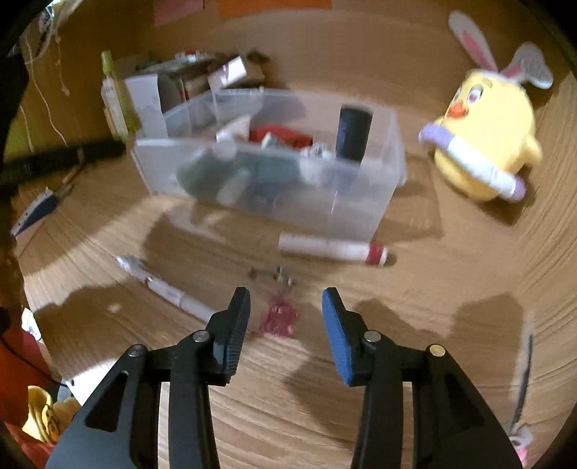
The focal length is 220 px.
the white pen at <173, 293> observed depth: 14.3 cm
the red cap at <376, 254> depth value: 15.6 cm
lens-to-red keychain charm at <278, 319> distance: 14.2 cm
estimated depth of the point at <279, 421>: 9.9 cm
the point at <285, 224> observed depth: 19.5 cm
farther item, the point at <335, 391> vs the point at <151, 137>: the point at <151, 137>
